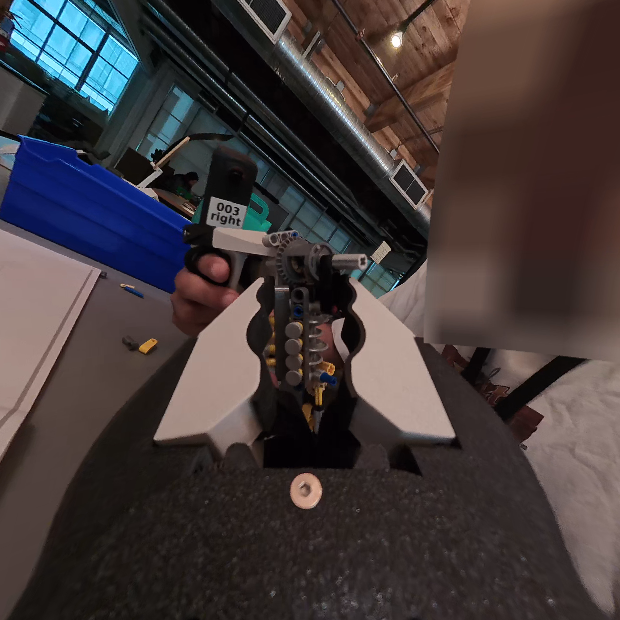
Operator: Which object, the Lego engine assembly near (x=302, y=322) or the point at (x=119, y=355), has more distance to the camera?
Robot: Farther: the point at (x=119, y=355)
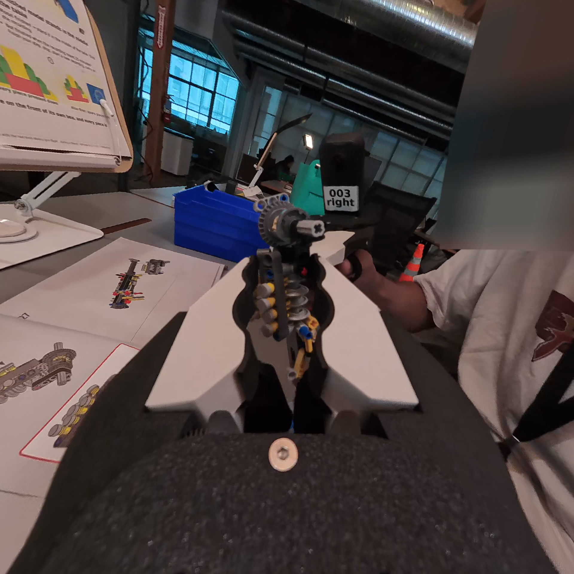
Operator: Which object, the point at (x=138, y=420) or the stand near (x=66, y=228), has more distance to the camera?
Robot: Farther: the stand near (x=66, y=228)
